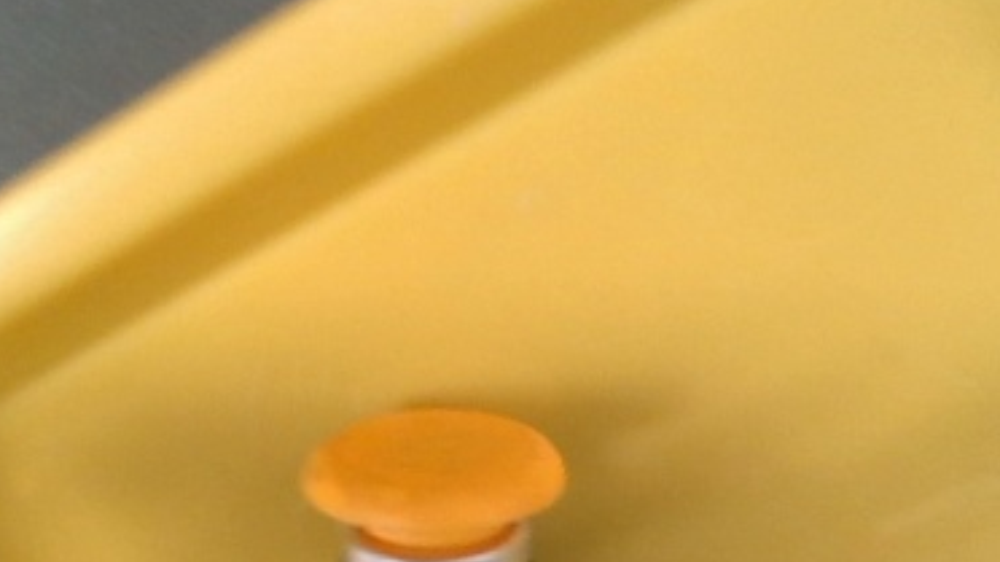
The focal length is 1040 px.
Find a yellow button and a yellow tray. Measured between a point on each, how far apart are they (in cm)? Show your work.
Yellow button: pixel (436, 482), depth ≈ 14.6 cm
Yellow tray: pixel (818, 146), depth ≈ 15.8 cm
Offset across the image ≈ 7.7 cm
Depth offset = 15.8 − 14.6 = 1.2 cm
Straight-line distance = √(offset across the image² + depth offset²) = √(7.7² + 1.2²) = 7.8 cm
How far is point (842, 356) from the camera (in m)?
0.17
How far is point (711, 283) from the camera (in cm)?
16.6
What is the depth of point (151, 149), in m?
0.14
